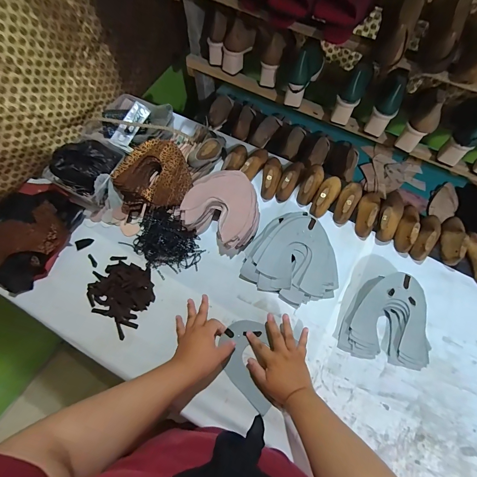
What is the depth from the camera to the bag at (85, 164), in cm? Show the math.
Edge pixels: (99, 141), (64, 185)
True size across the line of sight ≈ 14.3 cm
Apparent size = √((99 - 64)² + (185 - 141)²) = 56 px
Focal length ≈ 280 px
Distance = focal length × true size / apparent size = 280 × 14.3 / 56 = 71.5 cm
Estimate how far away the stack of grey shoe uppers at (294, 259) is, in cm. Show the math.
Edge pixels: (239, 270), (337, 270)
True size across the line of sight ≈ 23.2 cm
Apparent size = 337 - 239 = 98 px
Distance = focal length × true size / apparent size = 280 × 23.2 / 98 = 66.3 cm
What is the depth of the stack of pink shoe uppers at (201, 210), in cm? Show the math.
Edge pixels: (178, 210), (258, 210)
True size across the line of sight ≈ 20.6 cm
Apparent size = 258 - 178 = 80 px
Distance = focal length × true size / apparent size = 280 × 20.6 / 80 = 72.1 cm
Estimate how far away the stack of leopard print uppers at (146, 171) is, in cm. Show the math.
Edge pixels: (115, 189), (186, 161)
True size across the line of sight ≈ 19.8 cm
Apparent size = √((186 - 115)² + (189 - 161)²) = 76 px
Distance = focal length × true size / apparent size = 280 × 19.8 / 76 = 72.9 cm
